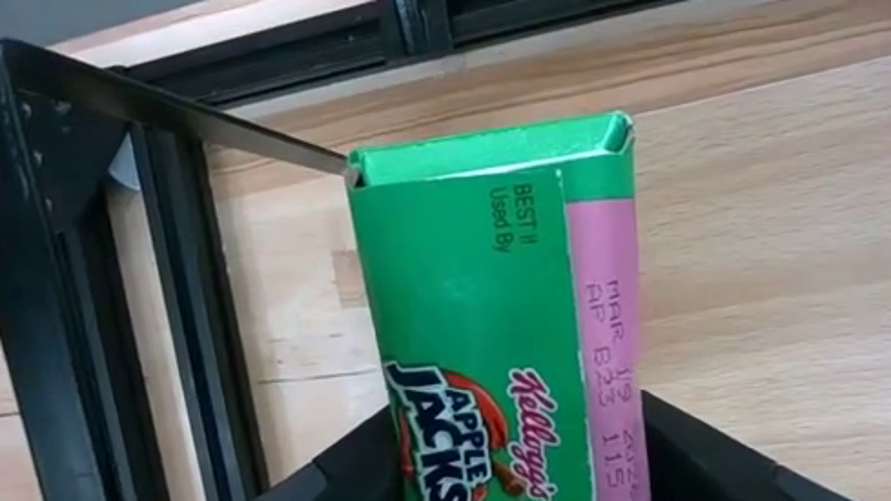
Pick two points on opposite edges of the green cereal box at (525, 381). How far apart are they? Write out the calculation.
Real size ≈ 3.0 cm
Opposite edges: (388, 391), (634, 374)
Apparent size = √((634 − 388)² + (391 − 374)²) = 247 px
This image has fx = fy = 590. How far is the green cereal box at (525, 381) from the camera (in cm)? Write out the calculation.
Distance = focal length × real size ÷ apparent size = 590 × 3.0 ÷ 247 = 7.2 cm
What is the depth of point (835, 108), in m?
0.166
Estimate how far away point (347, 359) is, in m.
0.250
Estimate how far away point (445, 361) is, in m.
0.073
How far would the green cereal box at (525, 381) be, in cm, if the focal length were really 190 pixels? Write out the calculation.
Distance = focal length × real size ÷ apparent size = 190 × 3.0 ÷ 247 = 2.3 cm
